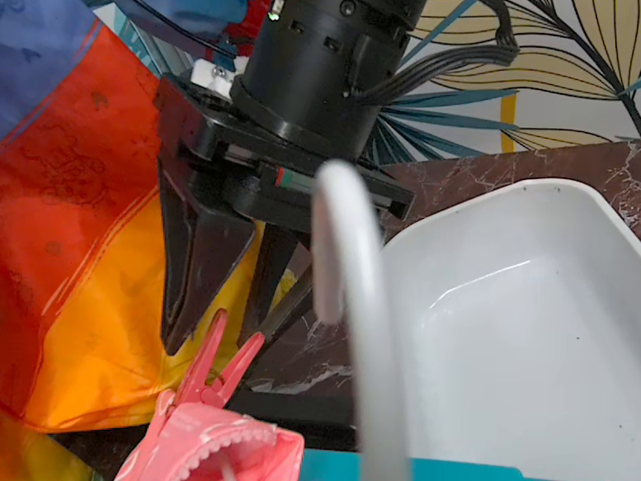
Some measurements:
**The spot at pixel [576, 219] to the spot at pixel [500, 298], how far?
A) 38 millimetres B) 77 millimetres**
B) 77 millimetres

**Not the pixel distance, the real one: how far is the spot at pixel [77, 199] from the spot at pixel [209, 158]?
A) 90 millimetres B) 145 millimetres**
A) 90 millimetres

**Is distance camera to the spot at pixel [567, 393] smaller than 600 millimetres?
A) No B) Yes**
B) Yes

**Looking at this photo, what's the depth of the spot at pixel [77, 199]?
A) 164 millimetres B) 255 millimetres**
B) 255 millimetres

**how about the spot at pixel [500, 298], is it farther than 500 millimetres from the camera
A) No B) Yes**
A) No

